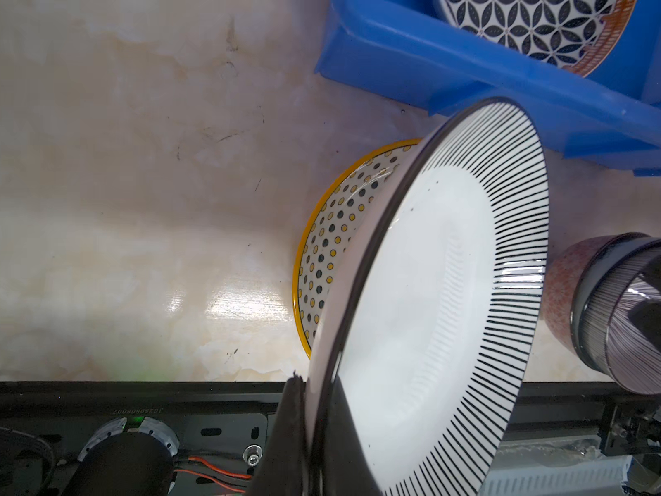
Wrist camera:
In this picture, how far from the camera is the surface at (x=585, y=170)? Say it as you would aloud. thirty-one centimetres
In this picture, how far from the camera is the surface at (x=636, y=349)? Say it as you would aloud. twenty-three centimetres
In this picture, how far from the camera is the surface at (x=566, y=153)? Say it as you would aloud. twenty-eight centimetres
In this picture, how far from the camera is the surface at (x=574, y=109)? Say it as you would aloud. seventeen centimetres
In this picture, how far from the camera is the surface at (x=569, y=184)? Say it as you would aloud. thirty centimetres
